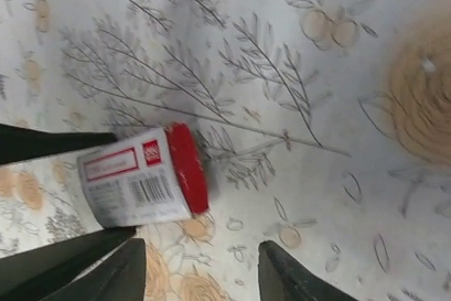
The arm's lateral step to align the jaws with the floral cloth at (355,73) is 0.048 meters to the right.
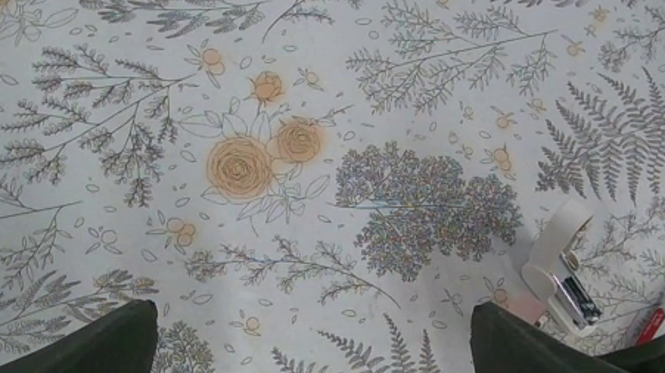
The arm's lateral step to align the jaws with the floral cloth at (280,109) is 0.023 meters to the left.
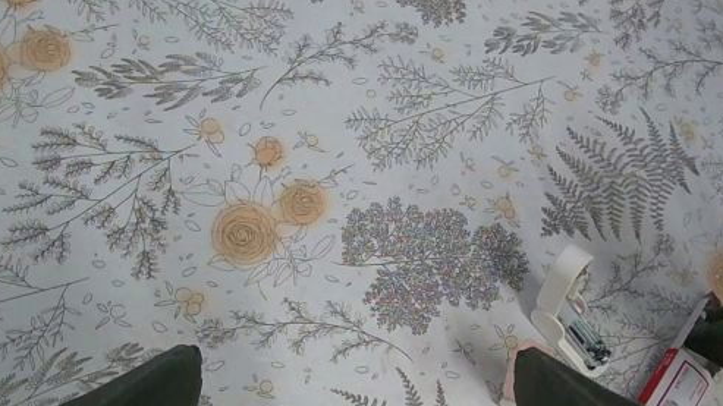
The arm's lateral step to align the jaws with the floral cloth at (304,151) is 0.037 meters to the left.
